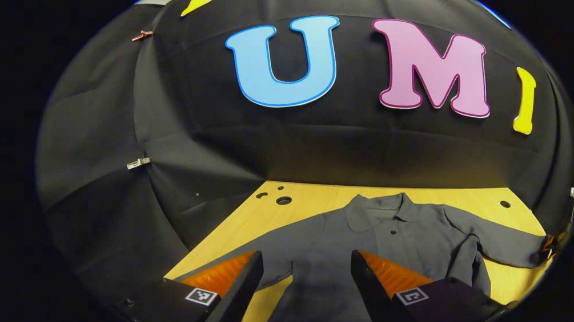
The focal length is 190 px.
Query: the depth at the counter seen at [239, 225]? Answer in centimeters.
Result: 49.3 cm.
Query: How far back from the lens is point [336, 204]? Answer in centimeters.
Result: 53.4 cm.
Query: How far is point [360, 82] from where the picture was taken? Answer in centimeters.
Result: 39.6 cm.
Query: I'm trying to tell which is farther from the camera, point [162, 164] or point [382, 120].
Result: Point [162, 164].
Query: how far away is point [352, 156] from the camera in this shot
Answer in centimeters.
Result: 53.8 cm.
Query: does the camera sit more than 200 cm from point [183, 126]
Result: Nope.
